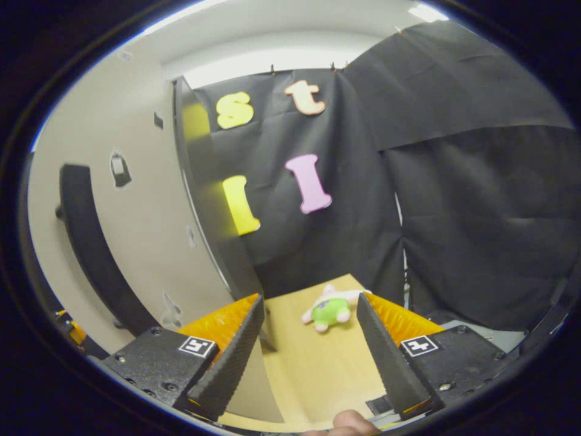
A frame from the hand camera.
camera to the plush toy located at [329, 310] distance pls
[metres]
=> 0.527 metres.
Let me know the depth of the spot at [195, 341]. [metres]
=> 0.067 metres.
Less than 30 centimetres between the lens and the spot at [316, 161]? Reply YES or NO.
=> NO.
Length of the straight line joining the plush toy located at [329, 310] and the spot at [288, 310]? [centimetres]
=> 22.2 centimetres.
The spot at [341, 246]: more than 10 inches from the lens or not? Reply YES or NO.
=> YES.
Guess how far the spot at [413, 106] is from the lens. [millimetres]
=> 532 millimetres.
